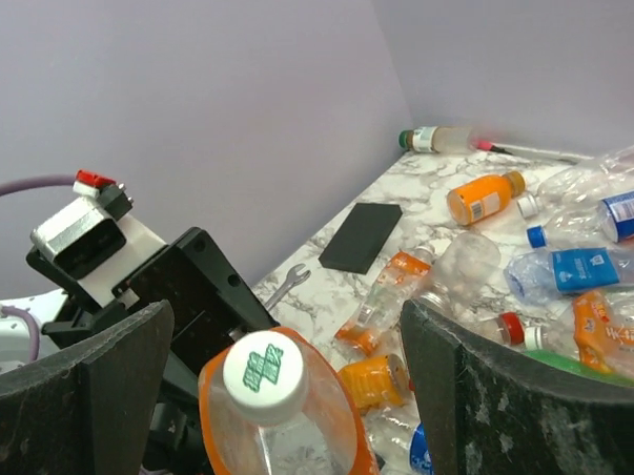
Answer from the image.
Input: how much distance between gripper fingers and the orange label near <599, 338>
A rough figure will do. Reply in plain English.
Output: The distance separating the orange label near <599, 338> from the fingertips is 432 millimetres.
